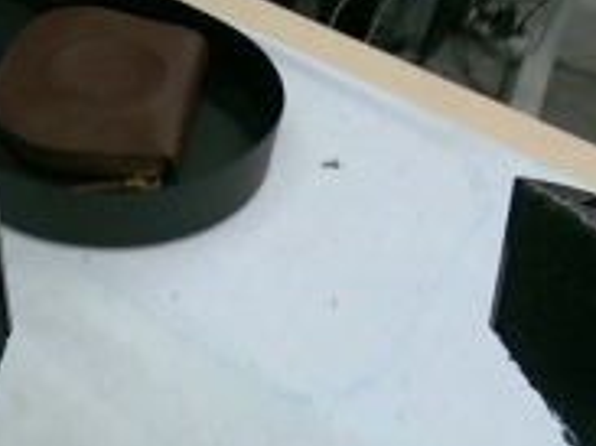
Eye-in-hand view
The spot at pixel (193,1) is at a depth of 0.47 meters.
Relative to the camera, the spot at pixel (138,226) sits at a depth of 0.26 meters.
From the viewpoint of this photo, the spot at pixel (151,79) is 0.30 meters away.
The camera is separated from the spot at pixel (125,193) by 0.25 meters.
The segment joining the spot at pixel (105,327) and the spot at pixel (193,1) has a length of 0.29 meters.
The distance separating the spot at pixel (421,284) and the spot at pixel (125,193) is roughly 0.12 meters.
